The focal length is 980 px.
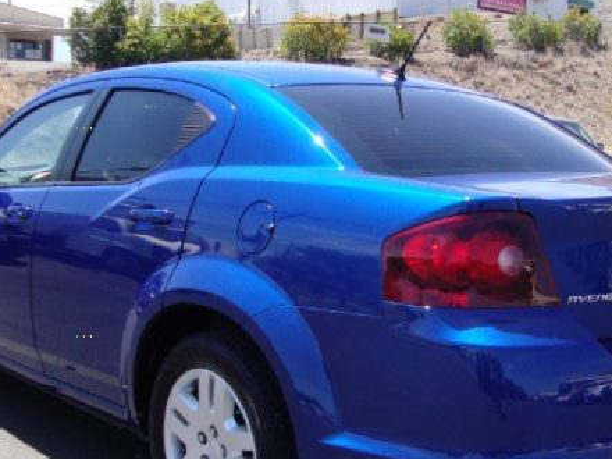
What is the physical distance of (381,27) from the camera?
131 ft

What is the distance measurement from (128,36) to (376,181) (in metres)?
36.9

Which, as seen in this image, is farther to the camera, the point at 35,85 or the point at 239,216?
the point at 35,85

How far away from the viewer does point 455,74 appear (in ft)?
123

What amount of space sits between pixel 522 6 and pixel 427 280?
57.8 meters

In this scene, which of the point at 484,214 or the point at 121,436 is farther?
the point at 121,436

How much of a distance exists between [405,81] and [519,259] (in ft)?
5.57

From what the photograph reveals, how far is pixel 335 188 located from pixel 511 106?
171cm

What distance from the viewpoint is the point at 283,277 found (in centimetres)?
314

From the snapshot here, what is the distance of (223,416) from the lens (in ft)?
10.9

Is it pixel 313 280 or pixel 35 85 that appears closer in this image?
pixel 313 280

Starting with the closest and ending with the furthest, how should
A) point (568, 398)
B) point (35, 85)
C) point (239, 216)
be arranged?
point (568, 398) → point (239, 216) → point (35, 85)

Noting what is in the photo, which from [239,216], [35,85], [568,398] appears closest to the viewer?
[568,398]

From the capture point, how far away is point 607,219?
9.84ft

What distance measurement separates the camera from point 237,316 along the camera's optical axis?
127 inches

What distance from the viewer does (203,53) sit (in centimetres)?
3855

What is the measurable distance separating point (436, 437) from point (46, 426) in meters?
2.77

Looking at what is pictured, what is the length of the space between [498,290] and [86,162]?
2.17m

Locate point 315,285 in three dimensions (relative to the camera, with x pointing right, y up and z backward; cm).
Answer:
(3, -17, -304)

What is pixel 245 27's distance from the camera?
165 feet

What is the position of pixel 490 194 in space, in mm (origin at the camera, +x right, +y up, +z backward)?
(551, 106, -2916)

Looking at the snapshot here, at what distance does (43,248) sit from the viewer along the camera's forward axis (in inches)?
168

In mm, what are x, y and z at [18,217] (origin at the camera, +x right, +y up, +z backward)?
(-1296, 52, -4509)
